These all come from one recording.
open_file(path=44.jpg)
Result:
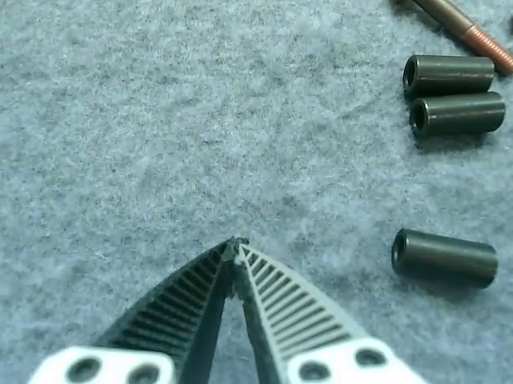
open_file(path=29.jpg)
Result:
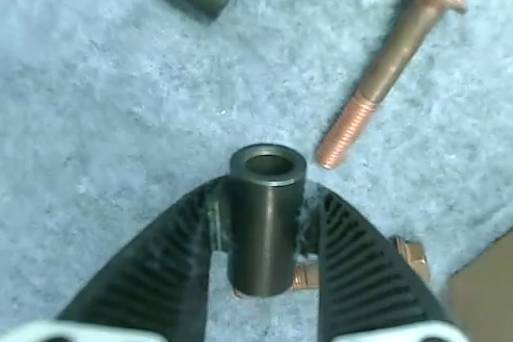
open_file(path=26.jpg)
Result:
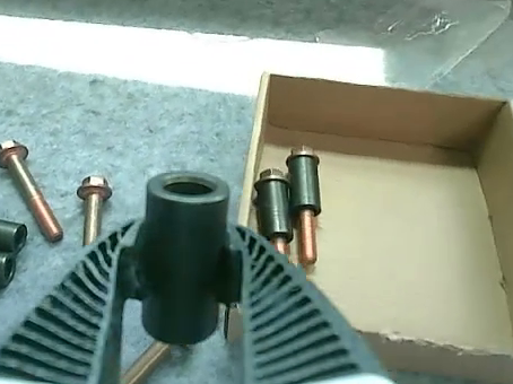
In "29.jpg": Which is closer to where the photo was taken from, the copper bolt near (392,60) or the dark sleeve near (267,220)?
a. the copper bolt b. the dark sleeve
b.
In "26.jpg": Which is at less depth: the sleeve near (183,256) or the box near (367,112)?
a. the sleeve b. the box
a.
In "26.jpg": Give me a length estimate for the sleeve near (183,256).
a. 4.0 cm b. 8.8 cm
a.
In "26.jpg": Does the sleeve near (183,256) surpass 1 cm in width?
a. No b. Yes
b.
